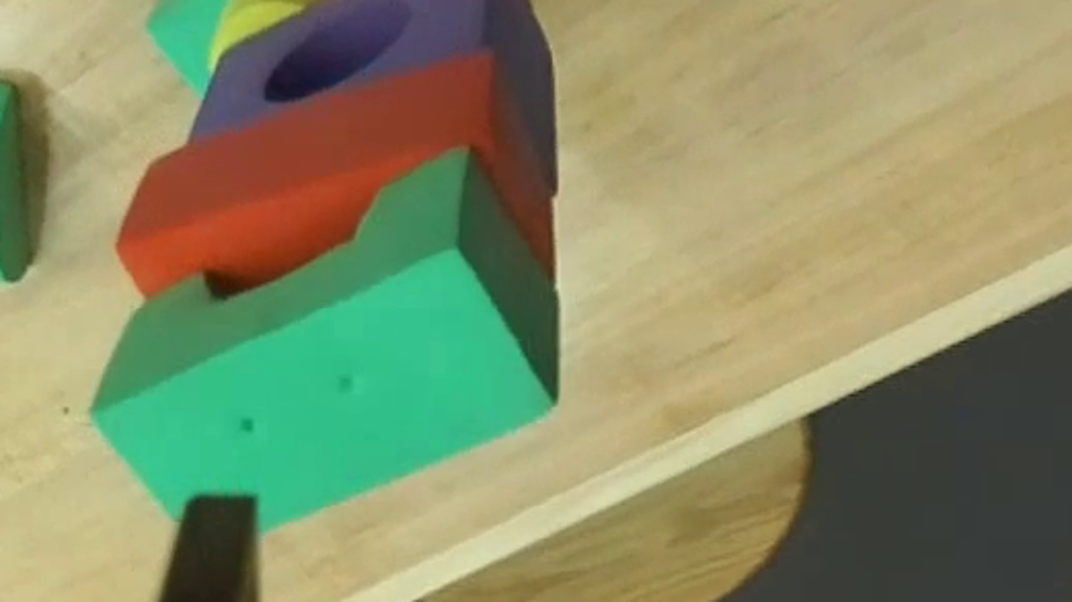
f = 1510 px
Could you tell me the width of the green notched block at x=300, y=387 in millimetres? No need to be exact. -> 41 millimetres
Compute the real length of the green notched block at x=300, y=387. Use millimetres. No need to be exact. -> 81 millimetres
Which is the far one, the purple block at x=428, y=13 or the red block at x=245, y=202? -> the purple block
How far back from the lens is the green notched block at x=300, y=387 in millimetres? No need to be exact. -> 257 millimetres
